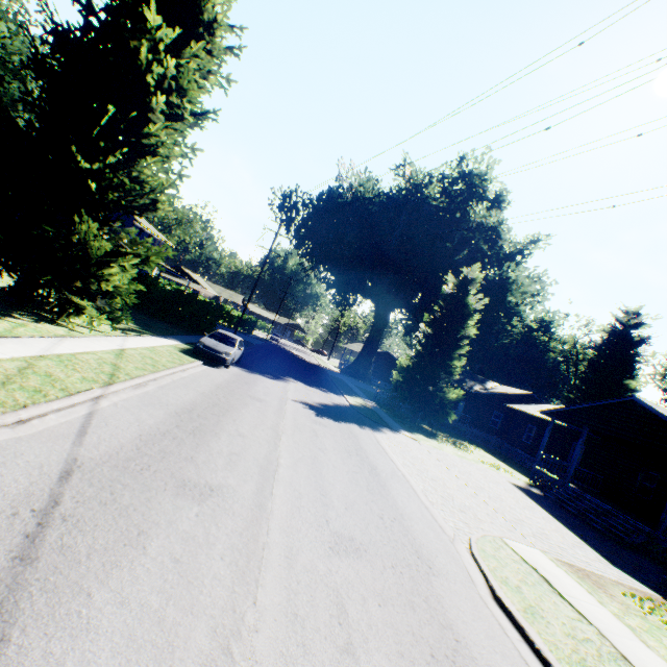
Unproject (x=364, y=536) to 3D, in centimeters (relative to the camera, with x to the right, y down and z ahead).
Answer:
(58, 384, 632)

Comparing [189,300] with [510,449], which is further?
[510,449]

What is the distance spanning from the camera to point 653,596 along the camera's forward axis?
9.66 meters

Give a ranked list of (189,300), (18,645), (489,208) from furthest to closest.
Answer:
(489,208), (189,300), (18,645)

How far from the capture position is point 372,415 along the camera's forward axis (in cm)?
2144

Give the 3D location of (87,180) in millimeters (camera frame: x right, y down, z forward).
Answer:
(-9123, -5651, 12344)

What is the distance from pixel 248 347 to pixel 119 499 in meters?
27.9

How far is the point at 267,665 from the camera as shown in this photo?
3.20 metres

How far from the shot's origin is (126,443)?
6.16 metres

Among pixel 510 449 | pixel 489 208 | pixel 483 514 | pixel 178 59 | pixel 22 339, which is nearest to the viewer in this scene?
pixel 22 339

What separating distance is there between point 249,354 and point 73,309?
15.1m

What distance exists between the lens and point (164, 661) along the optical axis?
2.87 metres

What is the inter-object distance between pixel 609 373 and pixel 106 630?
196 feet

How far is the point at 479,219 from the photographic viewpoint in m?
53.0

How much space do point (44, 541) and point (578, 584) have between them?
10703 millimetres

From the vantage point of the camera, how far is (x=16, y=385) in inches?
251

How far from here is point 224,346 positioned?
1727 cm

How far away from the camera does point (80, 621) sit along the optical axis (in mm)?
2910

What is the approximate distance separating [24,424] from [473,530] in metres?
10.1

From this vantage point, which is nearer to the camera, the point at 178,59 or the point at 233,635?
the point at 233,635

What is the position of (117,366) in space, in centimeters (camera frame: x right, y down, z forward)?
(-650, 99, 1002)

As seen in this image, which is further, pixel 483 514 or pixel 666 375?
pixel 666 375

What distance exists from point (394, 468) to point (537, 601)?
5580 mm
